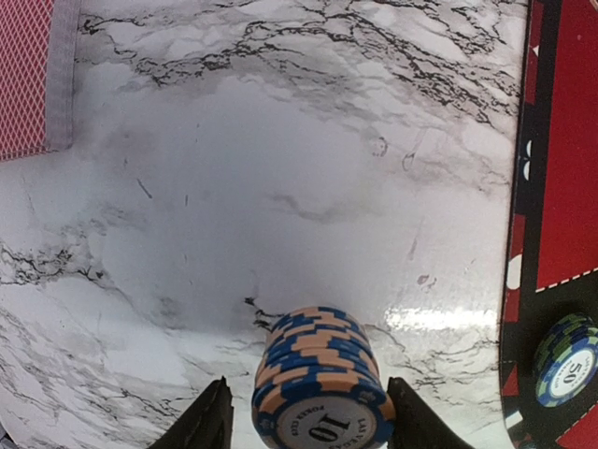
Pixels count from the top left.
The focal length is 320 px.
Input: When you look at this picture and think about how far things are from the camera, which would you say is nearer, pixel (x=460, y=48) or pixel (x=549, y=314)?
Output: pixel (x=460, y=48)
Input: Does the camera see pixel (x=384, y=342) from a shorter distance than pixel (x=264, y=413)? Answer yes or no.
Output: no
Input: Looking at this photo, what's the depth of pixel (x=404, y=152)? [millimeters] Just the number.
Output: 97
Input: Report the depth value at pixel (x=180, y=144). [millimeters] Just the number.
Output: 98
Input: What is the distance between the camera and pixel (x=334, y=232)? [millimeters] Just the number.
Output: 104
Input: how far between pixel (x=334, y=232) and pixel (x=404, y=152)
[millimeters] Just the number.
Output: 35
